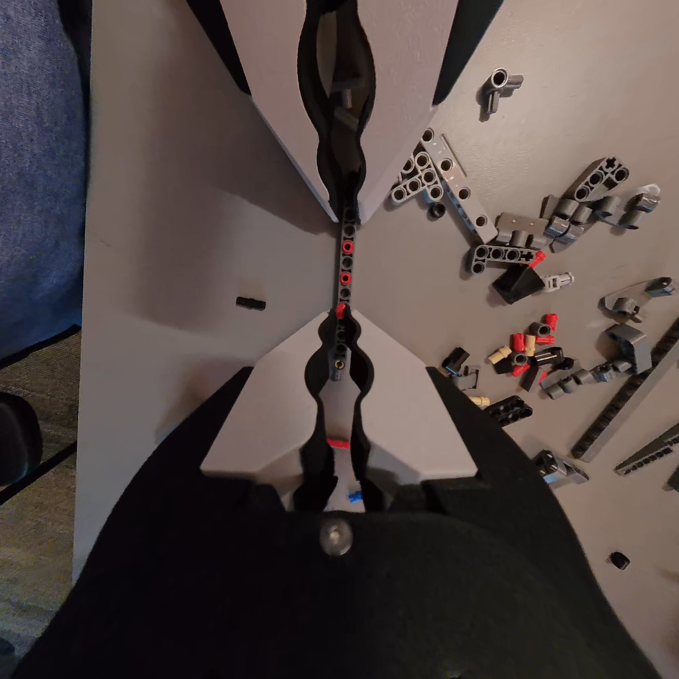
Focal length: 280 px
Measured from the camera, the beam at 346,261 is 0.155 meters away.
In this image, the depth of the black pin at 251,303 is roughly 0.162 meters.
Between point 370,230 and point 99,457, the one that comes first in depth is point 370,230.
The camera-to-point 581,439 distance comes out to 0.183 meters.
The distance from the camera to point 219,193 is 0.152 meters.
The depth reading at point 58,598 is 1.371 meters.
